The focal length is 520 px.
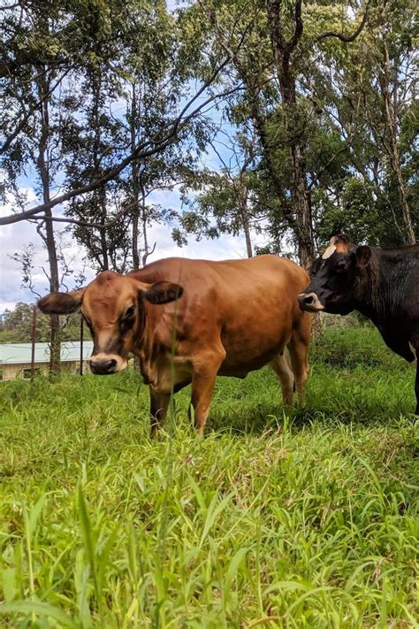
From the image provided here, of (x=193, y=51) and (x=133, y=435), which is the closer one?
(x=133, y=435)

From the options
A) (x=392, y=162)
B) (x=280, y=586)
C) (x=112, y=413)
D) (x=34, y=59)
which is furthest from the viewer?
(x=392, y=162)

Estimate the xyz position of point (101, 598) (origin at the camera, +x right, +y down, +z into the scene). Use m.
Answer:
(-0.24, 0.63, 1.17)

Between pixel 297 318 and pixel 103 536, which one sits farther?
pixel 297 318

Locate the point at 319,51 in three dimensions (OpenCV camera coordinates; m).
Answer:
(2.66, -6.34, 12.63)

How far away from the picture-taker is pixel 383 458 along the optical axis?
3145 millimetres

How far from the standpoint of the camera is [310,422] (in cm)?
406

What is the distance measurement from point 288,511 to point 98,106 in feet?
39.2

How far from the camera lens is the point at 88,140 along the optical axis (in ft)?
43.3

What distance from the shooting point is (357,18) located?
12.3 metres

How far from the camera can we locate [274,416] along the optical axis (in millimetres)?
4090

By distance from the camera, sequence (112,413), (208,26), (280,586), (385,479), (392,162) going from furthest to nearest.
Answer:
1. (392,162)
2. (208,26)
3. (112,413)
4. (385,479)
5. (280,586)

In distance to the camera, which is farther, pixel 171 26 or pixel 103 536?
pixel 171 26

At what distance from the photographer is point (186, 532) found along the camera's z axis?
1900 millimetres

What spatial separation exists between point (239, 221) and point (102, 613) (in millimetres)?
16207

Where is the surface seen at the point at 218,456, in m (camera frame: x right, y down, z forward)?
(0.05, 0.74, 2.73)

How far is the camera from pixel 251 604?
61.4 inches

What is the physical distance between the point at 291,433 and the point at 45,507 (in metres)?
2.02

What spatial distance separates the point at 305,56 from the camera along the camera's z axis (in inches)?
441

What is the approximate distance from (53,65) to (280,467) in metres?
8.09

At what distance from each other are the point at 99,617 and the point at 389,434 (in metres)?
2.84

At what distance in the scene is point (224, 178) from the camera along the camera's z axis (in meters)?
14.5

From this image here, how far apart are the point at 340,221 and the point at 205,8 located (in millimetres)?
9835
